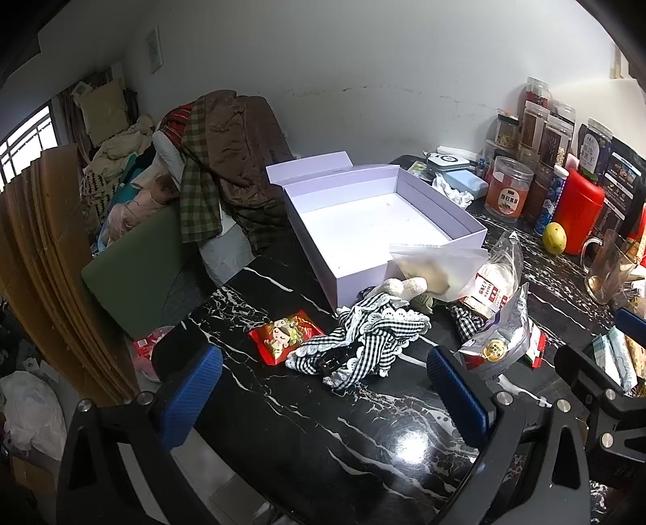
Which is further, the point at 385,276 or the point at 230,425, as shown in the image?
the point at 385,276

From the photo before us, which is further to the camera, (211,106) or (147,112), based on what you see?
(147,112)

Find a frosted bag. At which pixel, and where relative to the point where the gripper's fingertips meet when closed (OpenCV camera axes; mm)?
[439,270], offset (111, -37, 84)

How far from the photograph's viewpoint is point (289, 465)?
0.526 ft

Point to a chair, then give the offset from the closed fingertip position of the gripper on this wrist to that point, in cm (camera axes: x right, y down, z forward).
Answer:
[145,272], offset (-69.5, -3.6, 66.4)

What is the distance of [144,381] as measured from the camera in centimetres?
87.0

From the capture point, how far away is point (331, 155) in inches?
23.85

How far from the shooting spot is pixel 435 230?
1.174 ft

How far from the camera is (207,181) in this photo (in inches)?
25.71

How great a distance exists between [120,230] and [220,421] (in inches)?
40.80

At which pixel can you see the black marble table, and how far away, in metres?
(323,435), 0.179 metres

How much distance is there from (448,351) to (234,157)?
79.0cm

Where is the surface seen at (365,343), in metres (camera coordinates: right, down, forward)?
(0.034, 0.055, 0.187)

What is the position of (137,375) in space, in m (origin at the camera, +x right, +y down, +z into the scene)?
(-0.911, 0.504, 0.894)

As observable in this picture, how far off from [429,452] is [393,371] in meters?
0.09

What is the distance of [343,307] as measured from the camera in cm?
23.7

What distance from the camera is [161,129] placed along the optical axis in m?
0.54

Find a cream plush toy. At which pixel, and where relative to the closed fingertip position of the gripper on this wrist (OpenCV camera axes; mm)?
(399,288), offset (67, -22, 77)

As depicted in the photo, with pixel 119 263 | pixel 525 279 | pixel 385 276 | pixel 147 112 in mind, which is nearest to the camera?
pixel 385 276

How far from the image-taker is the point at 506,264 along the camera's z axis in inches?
10.28

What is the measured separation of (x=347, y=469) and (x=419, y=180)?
413 millimetres

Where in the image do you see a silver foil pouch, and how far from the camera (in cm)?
(496, 343), 16.3 cm

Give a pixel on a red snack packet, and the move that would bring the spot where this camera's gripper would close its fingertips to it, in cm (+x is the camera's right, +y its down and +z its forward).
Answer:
(284,335), offset (-3.3, 2.1, 8.7)
